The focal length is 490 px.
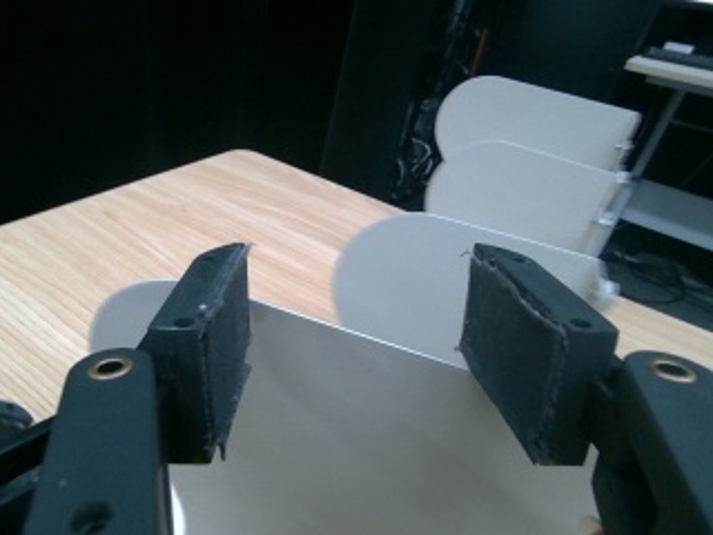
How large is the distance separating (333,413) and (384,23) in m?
1.334

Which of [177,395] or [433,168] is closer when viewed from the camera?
[177,395]

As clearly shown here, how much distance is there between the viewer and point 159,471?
0.050m

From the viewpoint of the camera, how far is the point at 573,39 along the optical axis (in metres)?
1.497

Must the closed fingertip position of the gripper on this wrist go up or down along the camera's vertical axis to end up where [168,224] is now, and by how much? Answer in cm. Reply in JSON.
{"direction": "up", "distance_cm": 4.8}

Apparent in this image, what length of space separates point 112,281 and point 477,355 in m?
0.342

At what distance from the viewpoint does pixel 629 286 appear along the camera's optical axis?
1800mm

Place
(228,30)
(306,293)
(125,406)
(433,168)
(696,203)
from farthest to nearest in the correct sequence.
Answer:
(433,168), (696,203), (228,30), (306,293), (125,406)

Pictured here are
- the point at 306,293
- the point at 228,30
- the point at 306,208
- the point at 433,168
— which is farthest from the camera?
the point at 433,168

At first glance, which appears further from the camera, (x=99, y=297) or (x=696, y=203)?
(x=696, y=203)

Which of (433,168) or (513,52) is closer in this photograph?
(513,52)

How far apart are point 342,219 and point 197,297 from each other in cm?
43.5

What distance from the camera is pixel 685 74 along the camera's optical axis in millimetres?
1200

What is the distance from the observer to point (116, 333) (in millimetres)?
160

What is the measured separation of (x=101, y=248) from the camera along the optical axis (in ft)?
1.299

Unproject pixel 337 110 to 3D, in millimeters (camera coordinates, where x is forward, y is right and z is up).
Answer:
(1325, -55, 430)

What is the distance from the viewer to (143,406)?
2.29 inches

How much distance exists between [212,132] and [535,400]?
1.486 meters

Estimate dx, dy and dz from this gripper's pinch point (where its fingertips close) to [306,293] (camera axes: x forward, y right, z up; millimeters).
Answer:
(282, -41, -15)

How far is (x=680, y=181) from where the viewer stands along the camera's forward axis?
1.650 metres

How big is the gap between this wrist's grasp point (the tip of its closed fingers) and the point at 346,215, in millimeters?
414

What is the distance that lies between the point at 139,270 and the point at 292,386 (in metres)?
0.300

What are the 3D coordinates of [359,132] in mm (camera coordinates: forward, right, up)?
(1427, 7, 396)

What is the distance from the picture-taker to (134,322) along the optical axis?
155 millimetres

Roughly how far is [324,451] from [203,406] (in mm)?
78

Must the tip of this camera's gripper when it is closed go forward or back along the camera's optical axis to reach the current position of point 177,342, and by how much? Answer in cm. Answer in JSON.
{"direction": "back", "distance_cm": 4.3}

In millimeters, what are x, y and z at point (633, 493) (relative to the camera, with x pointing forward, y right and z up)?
(65, 36, -29)
